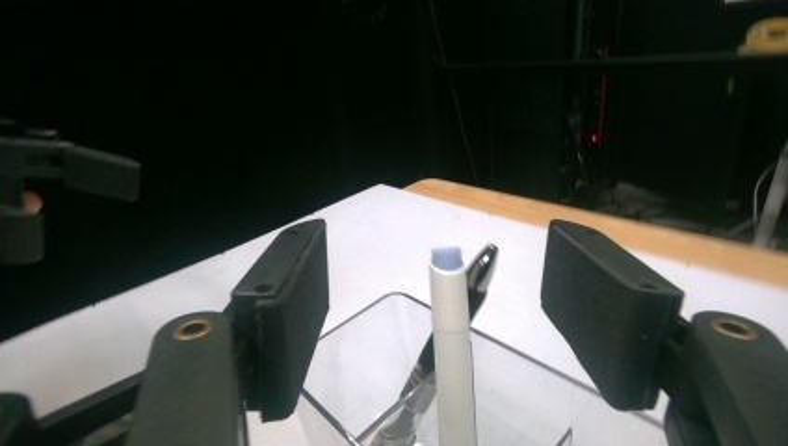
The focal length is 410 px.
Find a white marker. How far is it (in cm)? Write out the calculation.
Position in the image: (452, 354)
Endpoints: (433, 347), (470, 345)
Size in pixels = √((470 − 433)² + (347 − 345)²) = 37 px
True size ≈ 1.1 cm
Depth = focal length × true size / size in pixels = 410 × 1.1 / 37 = 12.2 cm
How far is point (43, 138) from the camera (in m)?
0.25
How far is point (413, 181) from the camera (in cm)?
147.8
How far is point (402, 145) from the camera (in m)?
1.41
